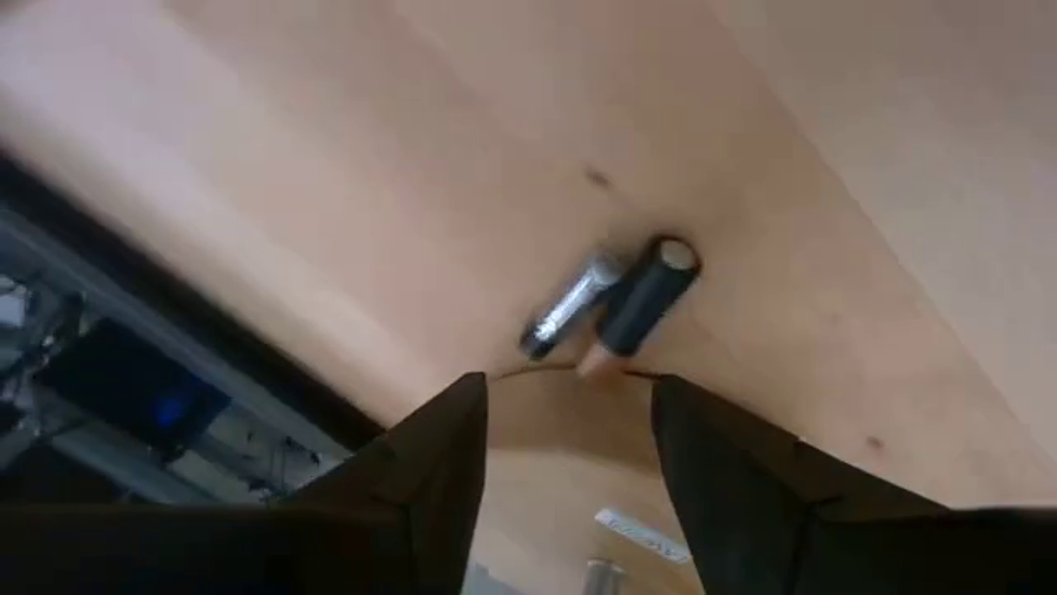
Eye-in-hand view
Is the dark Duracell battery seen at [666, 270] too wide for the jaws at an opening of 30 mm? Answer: no
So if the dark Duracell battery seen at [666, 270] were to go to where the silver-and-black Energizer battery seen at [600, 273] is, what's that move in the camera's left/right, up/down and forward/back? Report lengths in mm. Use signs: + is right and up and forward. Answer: (-14, +0, +11)
